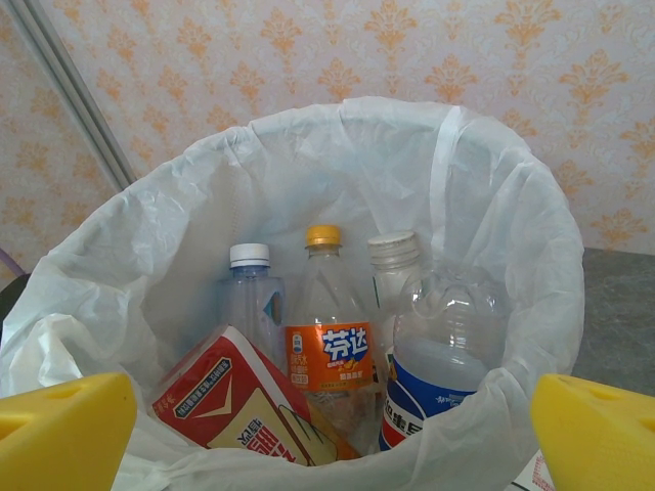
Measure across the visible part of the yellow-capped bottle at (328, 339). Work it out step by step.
Actual size: about 6.7 cm
Edge pixels: (287, 341), (371, 337)
Size in the image = sqrt((371 - 287)^2 + (341 - 337)^2) = 84 px
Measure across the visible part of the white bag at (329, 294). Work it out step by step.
Actual size: about 24.0 cm
Edge pixels: (24, 294), (582, 294)
Size in the image = 582 - 24 = 558 px
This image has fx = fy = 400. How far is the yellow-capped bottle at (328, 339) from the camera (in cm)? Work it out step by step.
Distance = focal length * actual size / size in the image = 400 * 6.7 / 84 = 31.9 cm
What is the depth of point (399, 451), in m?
0.115
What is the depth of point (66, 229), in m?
0.739
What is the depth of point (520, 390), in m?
0.127
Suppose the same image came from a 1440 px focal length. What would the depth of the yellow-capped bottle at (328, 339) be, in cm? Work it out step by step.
Distance = focal length * actual size / size in the image = 1440 * 6.7 / 84 = 114.9 cm
